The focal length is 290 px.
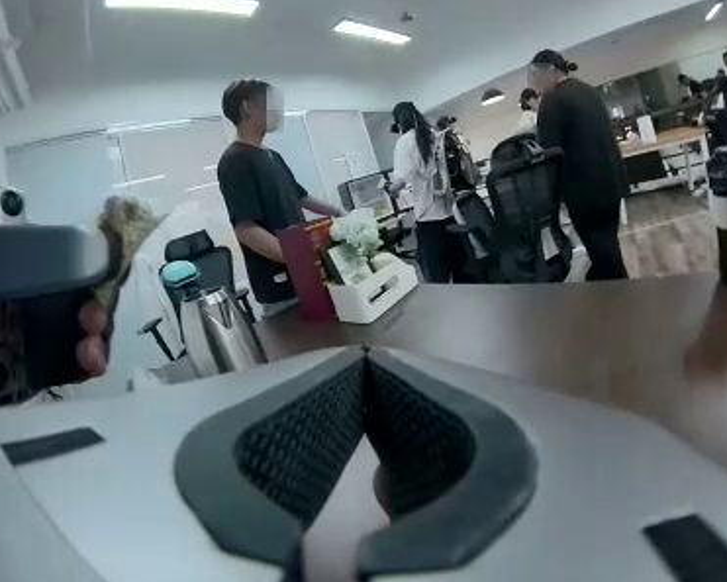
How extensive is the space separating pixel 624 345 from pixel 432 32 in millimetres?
5262

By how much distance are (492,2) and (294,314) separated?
15.952ft

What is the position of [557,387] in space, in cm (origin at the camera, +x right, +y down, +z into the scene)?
(25.0, 13.9, 35.9)

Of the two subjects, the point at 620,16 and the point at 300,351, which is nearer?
the point at 300,351

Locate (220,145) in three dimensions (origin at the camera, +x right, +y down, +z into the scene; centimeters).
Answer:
(-157.5, -148.2, 274.2)

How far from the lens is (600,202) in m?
1.174

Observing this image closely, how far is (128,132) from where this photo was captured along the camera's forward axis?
2114 millimetres

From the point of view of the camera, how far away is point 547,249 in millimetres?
1371

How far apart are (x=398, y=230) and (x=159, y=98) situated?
301.5cm

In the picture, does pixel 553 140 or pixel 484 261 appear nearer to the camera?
pixel 553 140

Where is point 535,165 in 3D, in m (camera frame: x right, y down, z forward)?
(0.833, -0.558, 1.196)

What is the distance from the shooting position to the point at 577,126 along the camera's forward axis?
1.090 meters

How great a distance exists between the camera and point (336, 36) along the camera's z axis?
3.211m

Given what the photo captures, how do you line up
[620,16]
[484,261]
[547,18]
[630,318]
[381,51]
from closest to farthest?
[630,318]
[484,261]
[620,16]
[547,18]
[381,51]

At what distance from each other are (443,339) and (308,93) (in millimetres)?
4026

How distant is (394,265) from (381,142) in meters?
4.331

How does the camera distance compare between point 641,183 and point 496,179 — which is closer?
point 496,179

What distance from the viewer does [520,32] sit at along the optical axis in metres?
2.747

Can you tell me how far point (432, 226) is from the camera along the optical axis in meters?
1.856

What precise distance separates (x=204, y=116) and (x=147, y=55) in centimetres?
93.4

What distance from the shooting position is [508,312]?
57.4 centimetres

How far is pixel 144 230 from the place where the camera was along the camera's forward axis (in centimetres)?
11.3

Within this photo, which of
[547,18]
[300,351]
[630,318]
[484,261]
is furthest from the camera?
[547,18]
